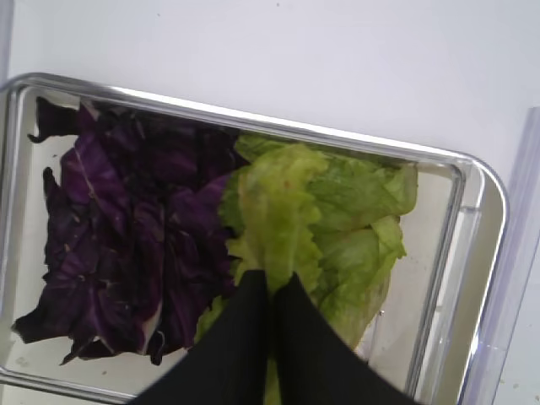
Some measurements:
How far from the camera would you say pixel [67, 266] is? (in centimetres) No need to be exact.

21 cm.

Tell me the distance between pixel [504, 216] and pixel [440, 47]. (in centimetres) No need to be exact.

10 cm.

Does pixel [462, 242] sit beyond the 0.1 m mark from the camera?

Yes.

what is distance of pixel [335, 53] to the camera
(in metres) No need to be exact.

0.21 m.

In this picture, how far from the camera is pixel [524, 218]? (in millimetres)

223 mm.

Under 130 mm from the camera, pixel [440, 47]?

No.

